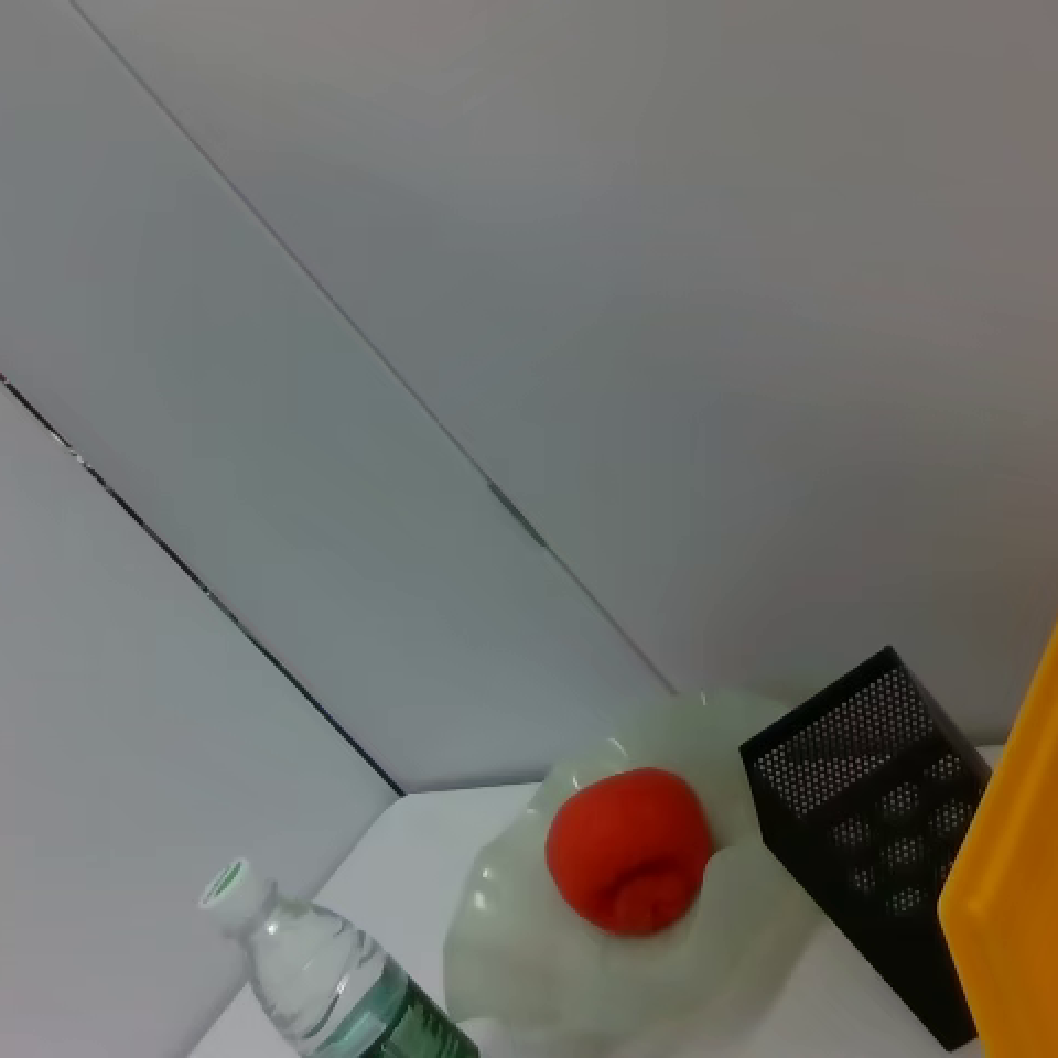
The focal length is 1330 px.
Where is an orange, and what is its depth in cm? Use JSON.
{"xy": [627, 843], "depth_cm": 66.6}
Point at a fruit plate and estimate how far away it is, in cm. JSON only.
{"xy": [494, 959], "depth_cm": 69.1}
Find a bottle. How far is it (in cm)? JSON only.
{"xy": [318, 979], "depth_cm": 61.6}
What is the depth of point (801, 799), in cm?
52.5
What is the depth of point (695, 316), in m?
0.55
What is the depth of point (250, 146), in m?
0.65
